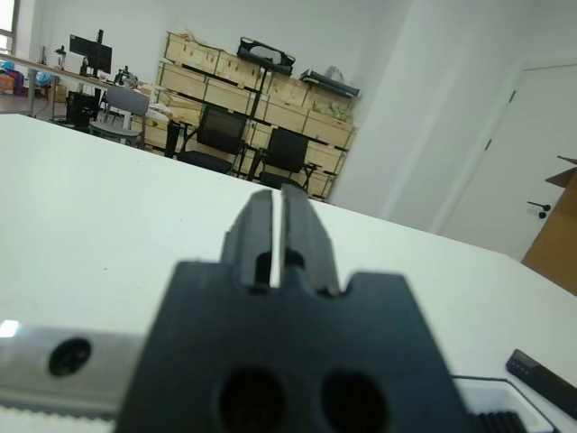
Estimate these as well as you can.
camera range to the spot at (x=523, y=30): 2.08 m
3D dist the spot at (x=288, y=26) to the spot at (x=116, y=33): 1.94 m
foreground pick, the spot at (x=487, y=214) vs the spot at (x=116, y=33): the spot at (x=487, y=214)
